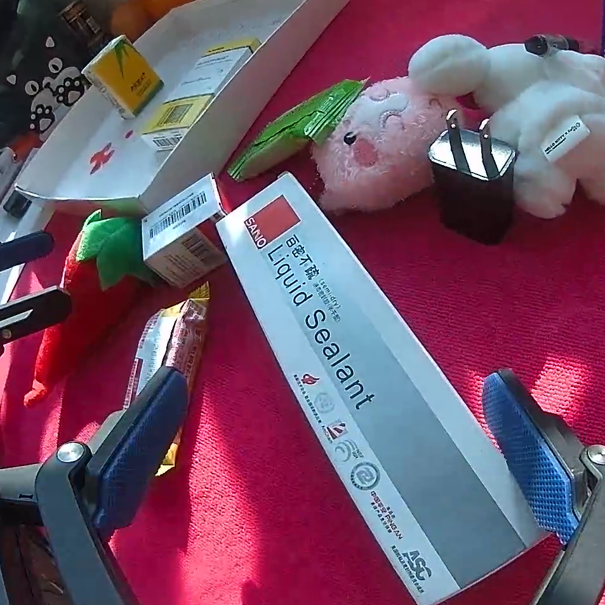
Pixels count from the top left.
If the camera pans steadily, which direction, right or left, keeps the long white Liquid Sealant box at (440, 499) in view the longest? right
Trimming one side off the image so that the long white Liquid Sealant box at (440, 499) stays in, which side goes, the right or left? left
